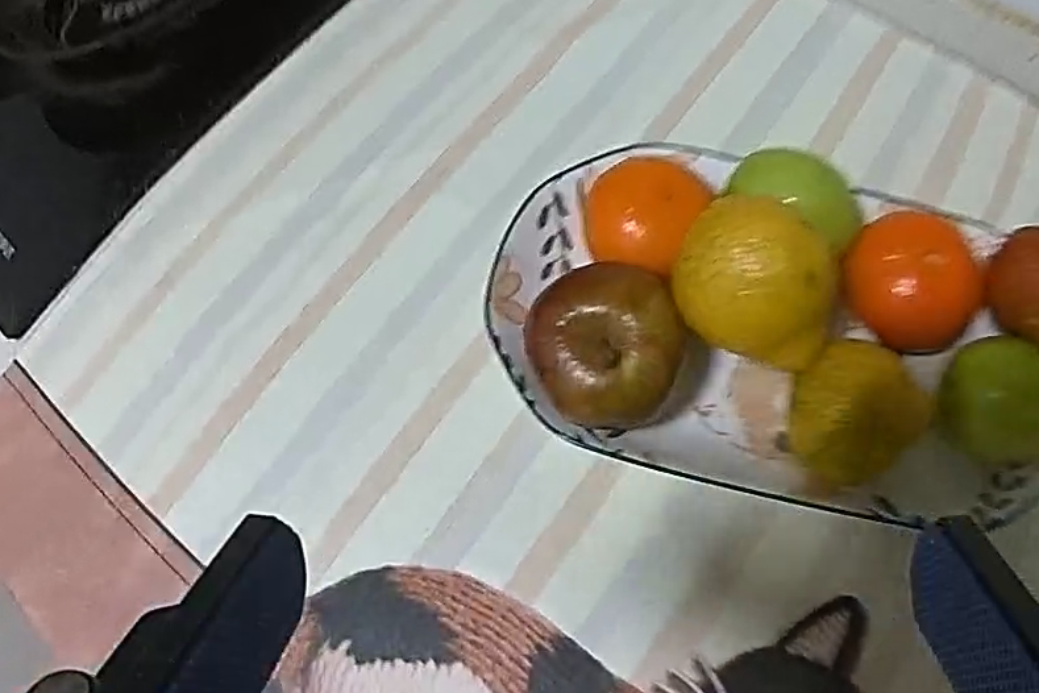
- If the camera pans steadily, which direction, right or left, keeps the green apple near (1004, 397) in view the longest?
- Right
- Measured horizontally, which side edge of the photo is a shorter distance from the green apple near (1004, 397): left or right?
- Right
